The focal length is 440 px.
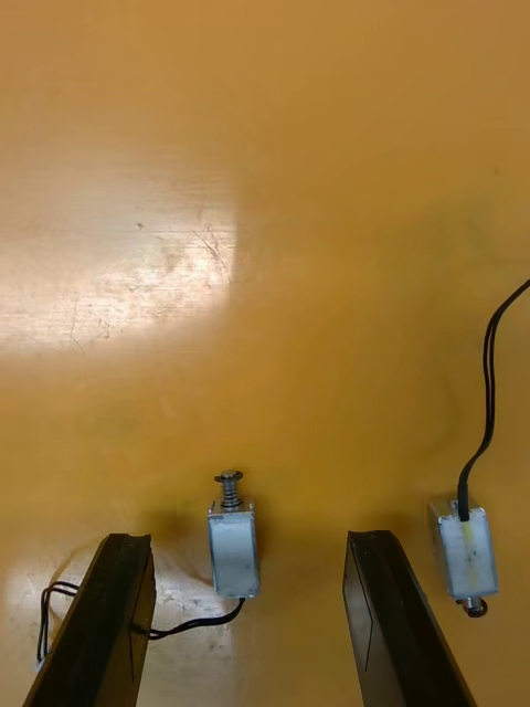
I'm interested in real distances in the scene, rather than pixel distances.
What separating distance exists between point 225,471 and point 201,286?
0.151 feet

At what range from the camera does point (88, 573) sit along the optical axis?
0.087 m

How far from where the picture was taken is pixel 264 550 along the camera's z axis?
11.2cm

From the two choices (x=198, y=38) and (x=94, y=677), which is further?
(x=198, y=38)

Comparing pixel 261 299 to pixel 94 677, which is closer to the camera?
pixel 94 677

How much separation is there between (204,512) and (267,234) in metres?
0.072

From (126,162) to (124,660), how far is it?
105 millimetres

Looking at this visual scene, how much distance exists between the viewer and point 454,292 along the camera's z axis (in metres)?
0.104

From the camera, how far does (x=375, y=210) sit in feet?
0.339

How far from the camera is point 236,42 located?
0.102 m

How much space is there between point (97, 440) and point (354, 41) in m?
0.115

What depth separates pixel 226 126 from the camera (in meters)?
0.103

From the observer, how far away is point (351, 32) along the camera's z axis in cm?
10.0

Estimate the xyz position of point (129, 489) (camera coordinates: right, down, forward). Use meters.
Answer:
(-0.032, 0.038, 0.112)

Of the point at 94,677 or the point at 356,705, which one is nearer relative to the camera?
the point at 94,677

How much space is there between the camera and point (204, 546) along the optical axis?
113 mm

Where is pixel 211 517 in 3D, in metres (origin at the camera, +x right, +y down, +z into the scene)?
(-0.010, 0.041, 0.102)

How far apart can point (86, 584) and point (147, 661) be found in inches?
2.04

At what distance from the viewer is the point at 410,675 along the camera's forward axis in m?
0.067

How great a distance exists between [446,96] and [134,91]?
7.4 cm

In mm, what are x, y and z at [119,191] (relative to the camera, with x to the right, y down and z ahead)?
(-33, -37, 106)
